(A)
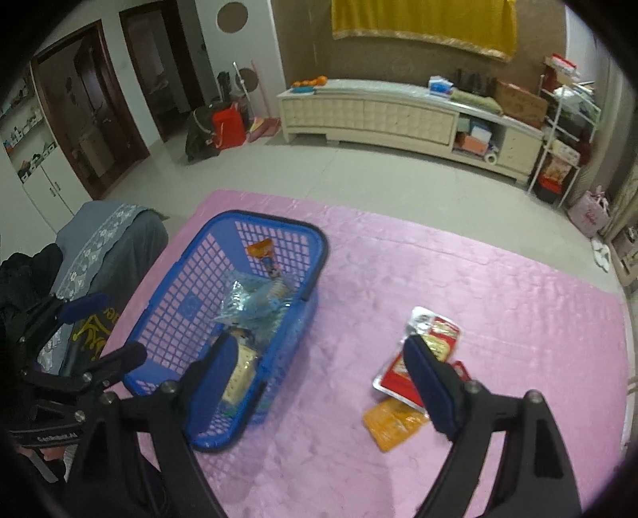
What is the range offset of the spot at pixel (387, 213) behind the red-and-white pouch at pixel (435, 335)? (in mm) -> Depth difference is 780 mm.
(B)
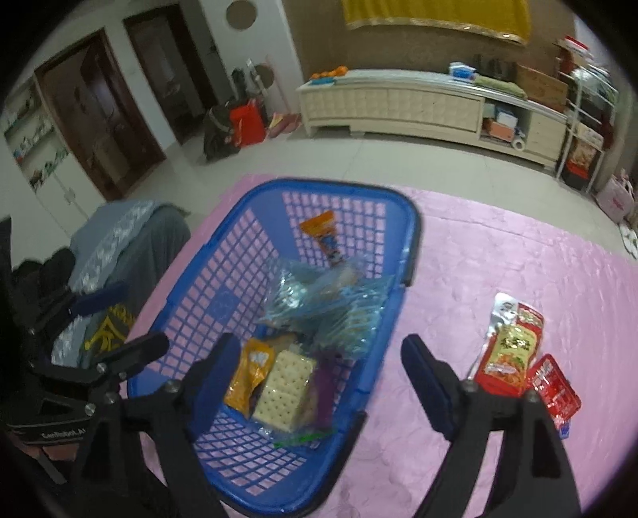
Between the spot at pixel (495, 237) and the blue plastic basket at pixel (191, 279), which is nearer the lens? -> Closer: the blue plastic basket at pixel (191, 279)
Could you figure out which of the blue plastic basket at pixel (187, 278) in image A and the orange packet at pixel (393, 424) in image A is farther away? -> The farther one is the blue plastic basket.
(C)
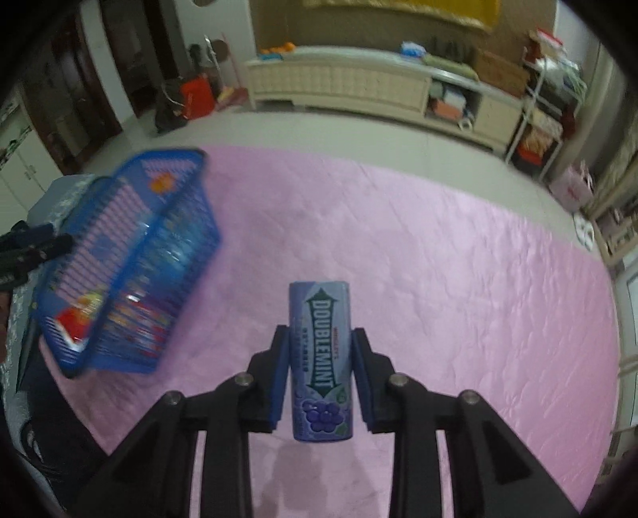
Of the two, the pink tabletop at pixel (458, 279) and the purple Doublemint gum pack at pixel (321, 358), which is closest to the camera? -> Looks like the purple Doublemint gum pack.
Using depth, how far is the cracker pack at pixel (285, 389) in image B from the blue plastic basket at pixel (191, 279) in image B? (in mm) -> They're about 134 mm apart.
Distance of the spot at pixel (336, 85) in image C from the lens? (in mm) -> Around 1147 mm.
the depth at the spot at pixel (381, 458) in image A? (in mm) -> The camera is 228 mm from the spot at pixel (381, 458) in image A.
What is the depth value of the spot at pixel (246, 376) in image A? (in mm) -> The camera is 286 mm from the spot at pixel (246, 376) in image A.
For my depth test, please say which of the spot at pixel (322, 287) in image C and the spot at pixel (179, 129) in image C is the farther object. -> The spot at pixel (179, 129) in image C is the more distant one.
